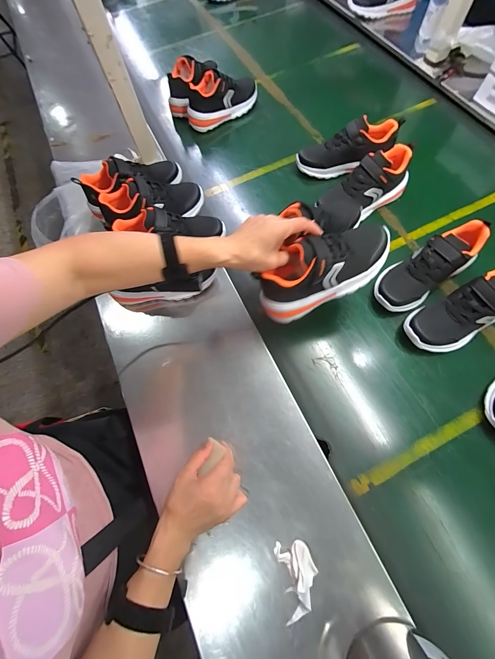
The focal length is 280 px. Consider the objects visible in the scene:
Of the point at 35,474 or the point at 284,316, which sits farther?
the point at 284,316

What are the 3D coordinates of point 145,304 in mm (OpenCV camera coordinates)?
(-208, -52, 572)

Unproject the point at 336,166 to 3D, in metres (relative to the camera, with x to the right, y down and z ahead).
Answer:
(0.214, -0.392, 0.674)

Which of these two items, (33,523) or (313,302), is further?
(313,302)

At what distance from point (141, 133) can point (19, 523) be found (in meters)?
0.723

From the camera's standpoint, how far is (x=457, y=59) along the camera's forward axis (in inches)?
32.13

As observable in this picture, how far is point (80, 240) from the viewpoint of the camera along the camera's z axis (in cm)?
33.6

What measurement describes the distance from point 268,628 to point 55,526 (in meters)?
0.309

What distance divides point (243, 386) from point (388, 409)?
10.05 inches

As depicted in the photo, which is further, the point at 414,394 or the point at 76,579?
the point at 414,394

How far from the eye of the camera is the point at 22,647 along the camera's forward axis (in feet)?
0.727

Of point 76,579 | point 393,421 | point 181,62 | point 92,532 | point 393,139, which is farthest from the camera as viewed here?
point 181,62

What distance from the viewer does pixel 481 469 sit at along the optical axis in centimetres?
45.0

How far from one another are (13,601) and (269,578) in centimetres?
30.5

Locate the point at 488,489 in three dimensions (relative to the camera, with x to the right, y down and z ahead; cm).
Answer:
(37.8, 25.1, 44.1)

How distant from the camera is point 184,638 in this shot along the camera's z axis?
106.9 cm

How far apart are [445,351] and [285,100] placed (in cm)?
81.0

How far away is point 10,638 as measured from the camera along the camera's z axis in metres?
0.219

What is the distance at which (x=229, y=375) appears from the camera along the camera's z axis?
50.9 centimetres

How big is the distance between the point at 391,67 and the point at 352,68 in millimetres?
165

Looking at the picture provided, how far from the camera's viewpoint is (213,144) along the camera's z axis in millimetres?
827

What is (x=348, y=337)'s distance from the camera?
1.801 ft

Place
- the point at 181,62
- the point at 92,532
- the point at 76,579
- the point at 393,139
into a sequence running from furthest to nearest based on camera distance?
the point at 181,62
the point at 393,139
the point at 92,532
the point at 76,579
